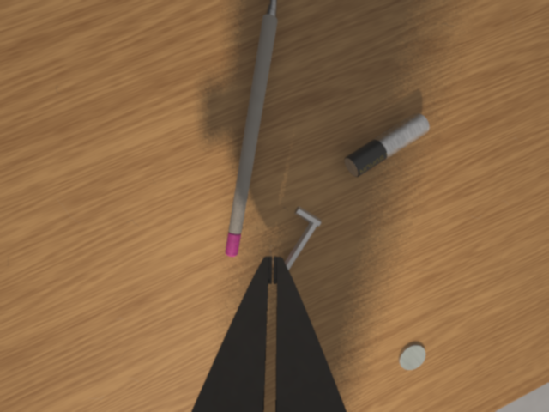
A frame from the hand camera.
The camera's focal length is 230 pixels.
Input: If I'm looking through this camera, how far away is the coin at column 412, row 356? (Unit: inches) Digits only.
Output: 7.3
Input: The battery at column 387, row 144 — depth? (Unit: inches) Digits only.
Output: 5.3
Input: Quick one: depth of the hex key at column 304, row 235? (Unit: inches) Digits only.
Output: 5.8
